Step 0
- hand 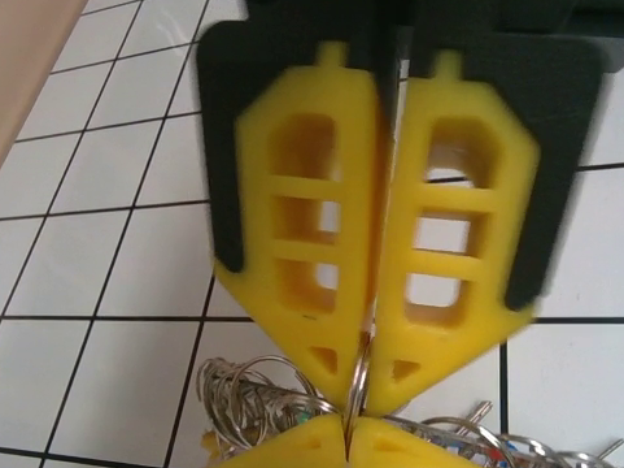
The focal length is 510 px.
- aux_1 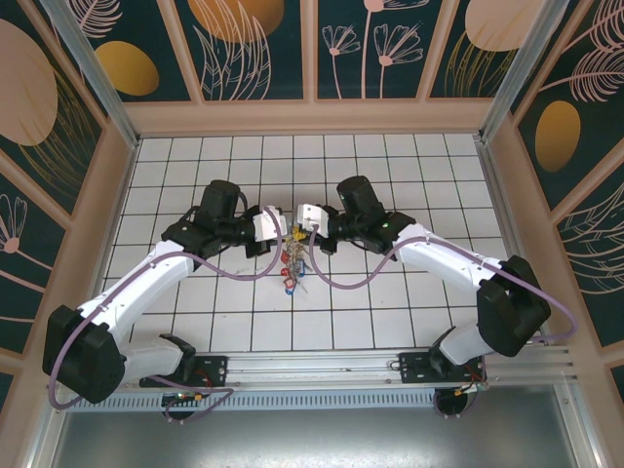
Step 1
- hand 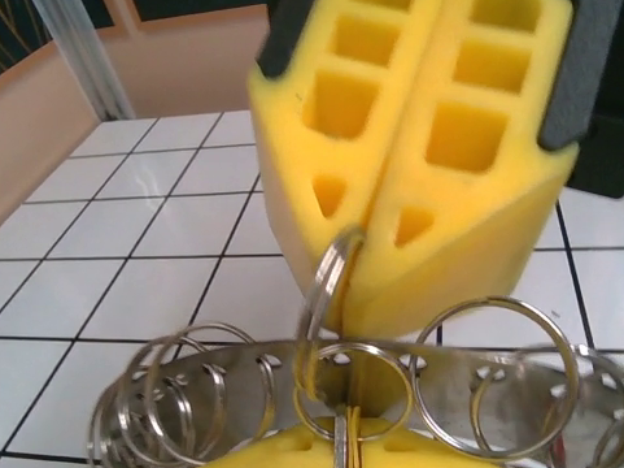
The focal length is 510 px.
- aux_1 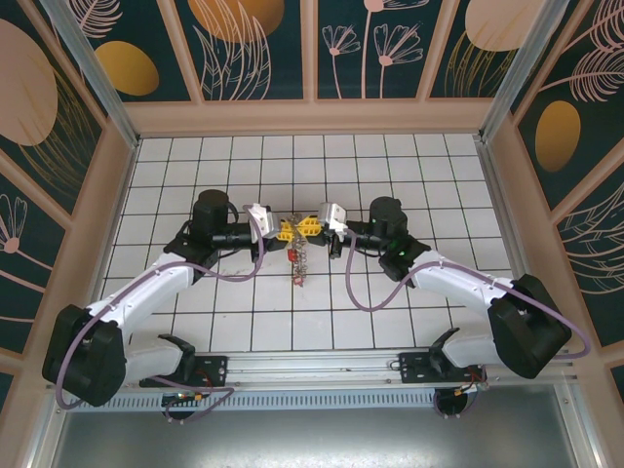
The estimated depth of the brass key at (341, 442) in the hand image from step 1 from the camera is 3.1 in.
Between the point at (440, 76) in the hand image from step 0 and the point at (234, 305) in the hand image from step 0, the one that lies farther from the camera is the point at (234, 305) in the hand image from step 0.
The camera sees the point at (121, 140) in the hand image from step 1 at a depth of 28.3 in.
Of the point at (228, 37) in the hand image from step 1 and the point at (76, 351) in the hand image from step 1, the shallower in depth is the point at (76, 351) in the hand image from step 1.
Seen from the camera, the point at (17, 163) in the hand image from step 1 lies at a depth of 26.9 in.
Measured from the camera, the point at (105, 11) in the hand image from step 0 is 25.5 in away.
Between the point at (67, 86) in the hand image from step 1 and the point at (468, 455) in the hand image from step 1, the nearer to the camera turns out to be the point at (468, 455) in the hand image from step 1.
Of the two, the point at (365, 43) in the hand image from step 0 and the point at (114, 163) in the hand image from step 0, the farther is the point at (114, 163) in the hand image from step 0.
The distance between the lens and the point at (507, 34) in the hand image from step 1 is 3.0 in.
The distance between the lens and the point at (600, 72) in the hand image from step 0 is 2.5 in.
